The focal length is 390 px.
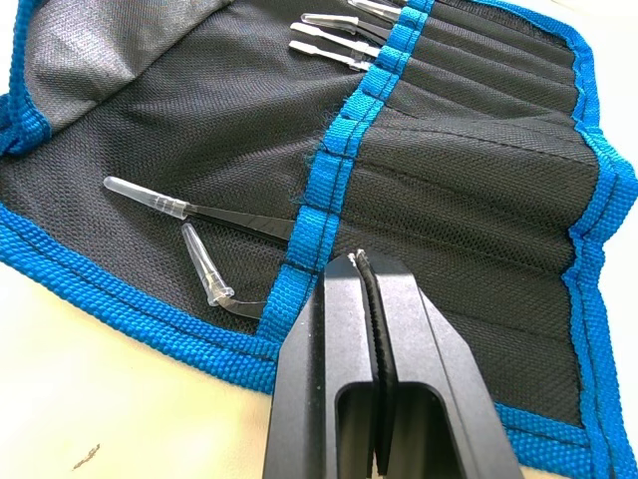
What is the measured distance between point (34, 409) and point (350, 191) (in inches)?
3.64

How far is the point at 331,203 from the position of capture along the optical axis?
4.39 inches

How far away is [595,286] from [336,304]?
0.093 metres

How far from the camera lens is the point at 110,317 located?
89mm

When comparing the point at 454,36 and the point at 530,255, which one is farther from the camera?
the point at 454,36

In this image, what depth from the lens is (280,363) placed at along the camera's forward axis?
0.203 ft

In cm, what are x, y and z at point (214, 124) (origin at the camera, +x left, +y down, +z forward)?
(3.3, -3.5, 12.1)

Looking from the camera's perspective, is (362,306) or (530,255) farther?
(530,255)

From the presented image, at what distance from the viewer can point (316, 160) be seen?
0.379 feet

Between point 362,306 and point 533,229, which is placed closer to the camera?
point 362,306

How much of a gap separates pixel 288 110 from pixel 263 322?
7.1cm

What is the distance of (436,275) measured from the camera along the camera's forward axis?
0.361 ft

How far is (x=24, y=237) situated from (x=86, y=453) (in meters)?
0.052

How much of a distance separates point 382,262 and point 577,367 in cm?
6.5

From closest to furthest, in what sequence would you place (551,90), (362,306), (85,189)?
(362,306)
(85,189)
(551,90)

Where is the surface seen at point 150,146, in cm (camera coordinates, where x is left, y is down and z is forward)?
(5.1, -2.7, 11.8)

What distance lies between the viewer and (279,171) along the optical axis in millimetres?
118

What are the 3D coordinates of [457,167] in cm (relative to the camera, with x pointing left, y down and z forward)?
(-4.0, -2.0, 11.2)

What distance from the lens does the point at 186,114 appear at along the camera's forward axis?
123mm

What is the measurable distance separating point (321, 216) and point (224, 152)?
0.038m

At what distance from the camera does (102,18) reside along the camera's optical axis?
0.129m

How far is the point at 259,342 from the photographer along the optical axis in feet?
0.300

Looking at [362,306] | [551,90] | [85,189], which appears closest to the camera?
[362,306]
